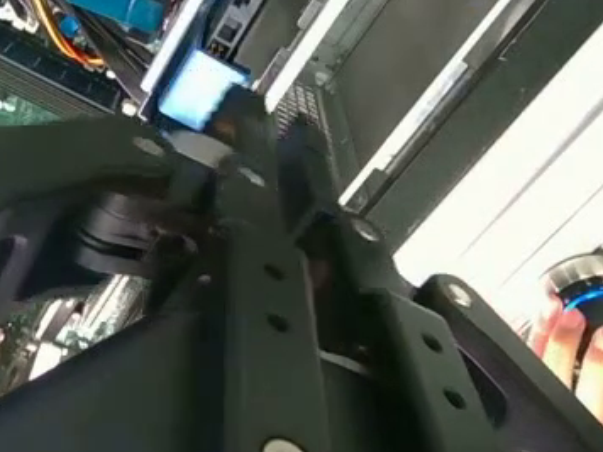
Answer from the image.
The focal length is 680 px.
Prompt: How far off is the spot at pixel (158, 347) from whoever took this picture (inches)?
Response: 3.1 in.

Prompt: Between the spot at pixel (44, 356) and the spot at pixel (488, 163), what's the distance (inches)?
Response: 13.0 in.

Prompt: Say how much deeper the spot at pixel (459, 330) sits than the spot at pixel (292, 308). In inches, please.
Response: 1.2 in.

Prompt: Is the camera closer to the spot at pixel (488, 163) than to the spot at pixel (515, 114)?
Response: No.

Prompt: Which is nearer to us in this shot, the spot at pixel (44, 356) or the spot at pixel (58, 107)?
Response: The spot at pixel (58, 107).

